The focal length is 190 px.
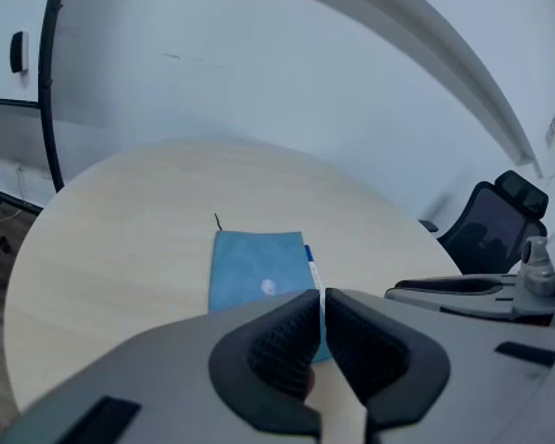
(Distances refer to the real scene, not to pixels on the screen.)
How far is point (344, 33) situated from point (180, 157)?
2.403ft

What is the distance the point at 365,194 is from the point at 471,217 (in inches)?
35.07

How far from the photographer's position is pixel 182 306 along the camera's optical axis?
0.802ft

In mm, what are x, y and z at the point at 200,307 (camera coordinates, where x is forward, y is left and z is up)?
(249, 104, -113)

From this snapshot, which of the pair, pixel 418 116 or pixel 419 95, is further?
pixel 418 116

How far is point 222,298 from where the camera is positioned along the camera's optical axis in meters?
0.258

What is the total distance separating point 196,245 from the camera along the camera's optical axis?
321mm

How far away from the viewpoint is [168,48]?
51.6cm

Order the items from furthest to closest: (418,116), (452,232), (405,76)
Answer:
(452,232) → (418,116) → (405,76)

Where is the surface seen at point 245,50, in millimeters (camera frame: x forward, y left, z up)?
(544, 149, 607)

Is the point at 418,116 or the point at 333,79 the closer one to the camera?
the point at 333,79

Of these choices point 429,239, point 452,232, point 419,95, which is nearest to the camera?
point 429,239

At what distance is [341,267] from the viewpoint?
356mm

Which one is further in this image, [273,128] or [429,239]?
[273,128]

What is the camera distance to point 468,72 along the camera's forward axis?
50.3 cm

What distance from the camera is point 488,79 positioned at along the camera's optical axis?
420 mm

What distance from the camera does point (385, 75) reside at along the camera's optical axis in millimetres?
588

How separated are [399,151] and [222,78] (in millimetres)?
912

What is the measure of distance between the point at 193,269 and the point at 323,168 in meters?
0.612

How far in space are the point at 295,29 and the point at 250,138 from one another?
18.26 inches

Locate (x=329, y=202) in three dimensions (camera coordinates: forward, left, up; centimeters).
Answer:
(53.6, -14.8, 5.6)

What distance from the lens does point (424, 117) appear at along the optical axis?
27.73 inches

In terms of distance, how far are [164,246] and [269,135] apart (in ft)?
2.072
